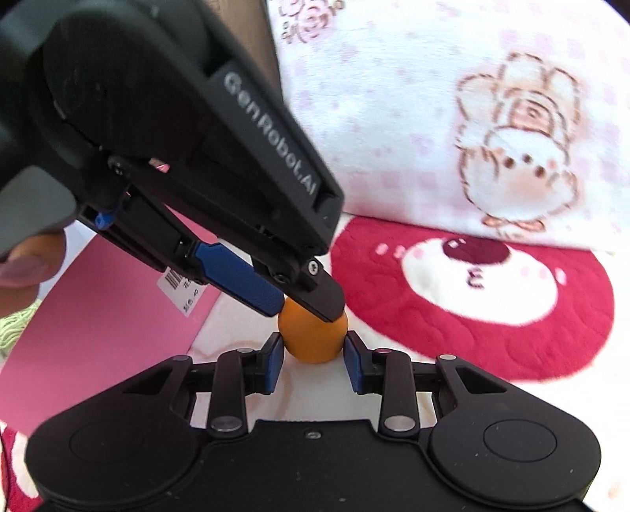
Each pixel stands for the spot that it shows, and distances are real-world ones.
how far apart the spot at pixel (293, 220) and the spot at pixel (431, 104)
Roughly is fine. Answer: 16 cm
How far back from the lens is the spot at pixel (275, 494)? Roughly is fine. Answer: 4 cm
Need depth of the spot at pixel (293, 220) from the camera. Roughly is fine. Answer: 7 cm
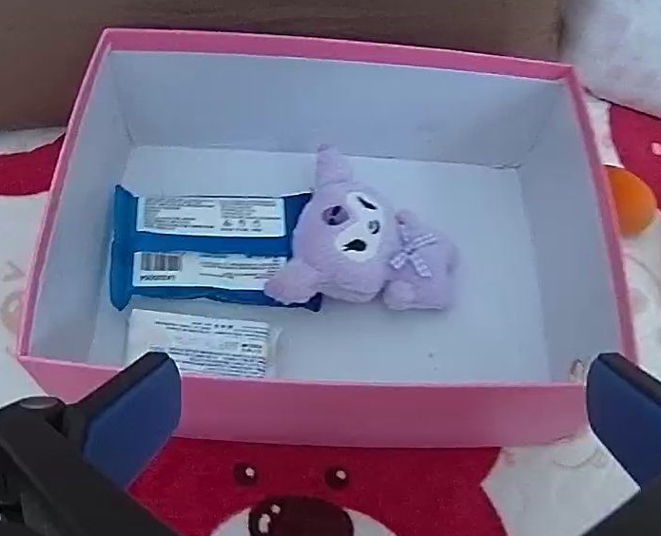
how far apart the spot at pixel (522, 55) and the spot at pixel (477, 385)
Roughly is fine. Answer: 27 cm
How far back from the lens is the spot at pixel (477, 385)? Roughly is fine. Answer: 30 cm
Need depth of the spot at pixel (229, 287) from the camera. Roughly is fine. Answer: 41 cm
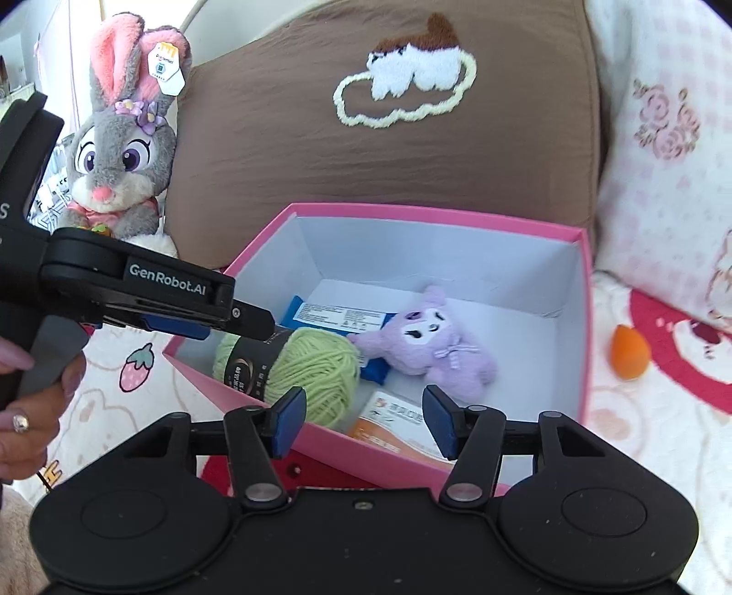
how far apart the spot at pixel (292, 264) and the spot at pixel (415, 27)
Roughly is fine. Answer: 29 cm
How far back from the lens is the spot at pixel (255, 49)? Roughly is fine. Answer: 37 cm
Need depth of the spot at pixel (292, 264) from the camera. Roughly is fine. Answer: 36 cm
